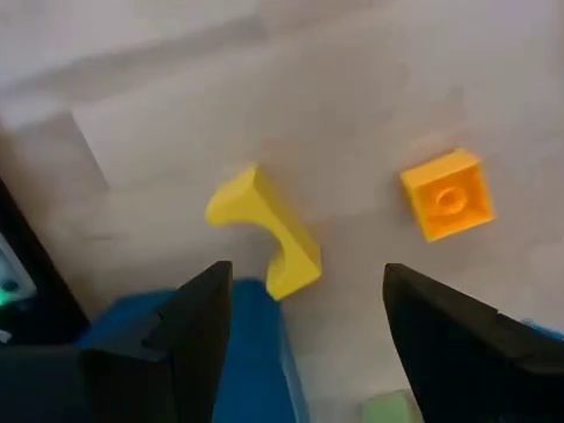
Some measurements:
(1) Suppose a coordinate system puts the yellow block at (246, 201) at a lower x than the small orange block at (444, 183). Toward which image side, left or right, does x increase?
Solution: right
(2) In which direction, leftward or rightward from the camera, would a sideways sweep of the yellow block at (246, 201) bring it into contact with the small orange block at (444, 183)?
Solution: rightward
